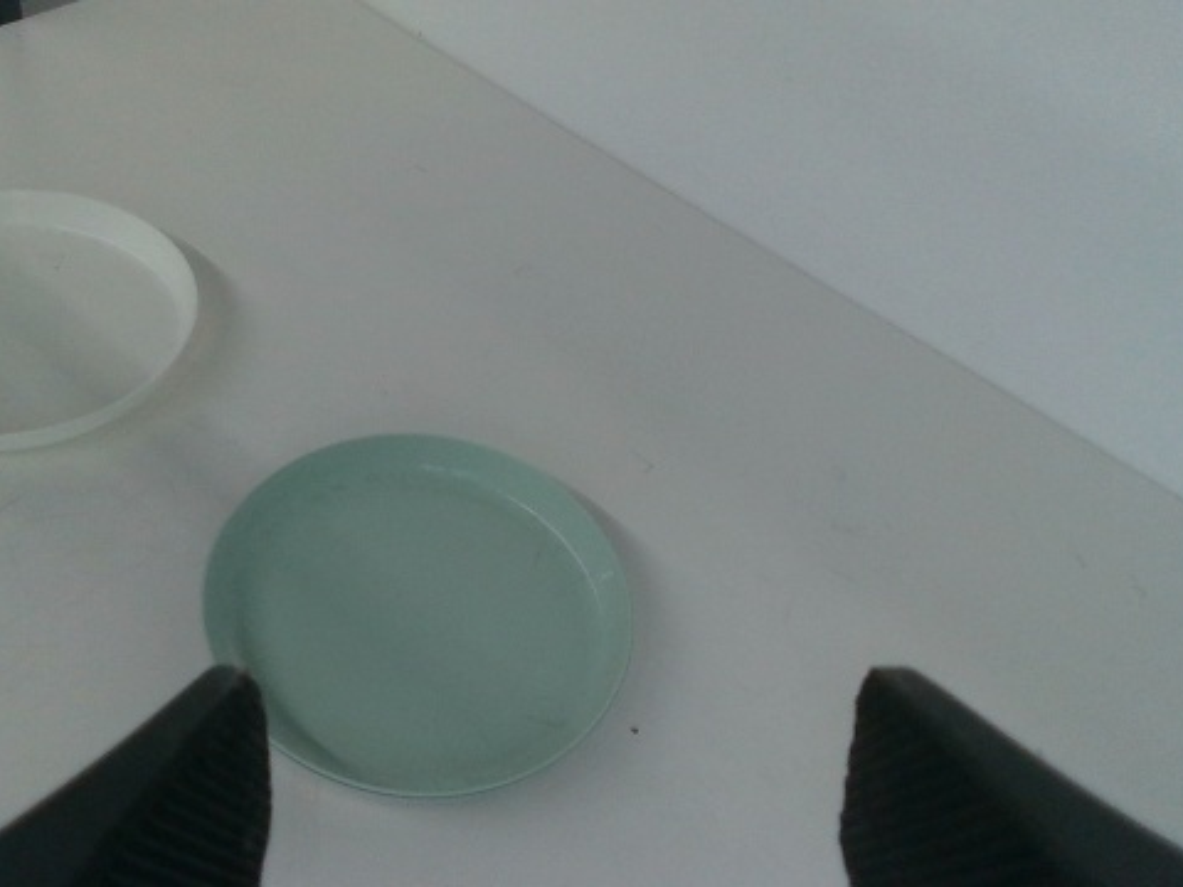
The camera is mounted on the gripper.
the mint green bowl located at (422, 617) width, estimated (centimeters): 18.5
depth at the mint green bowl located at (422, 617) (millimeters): 499
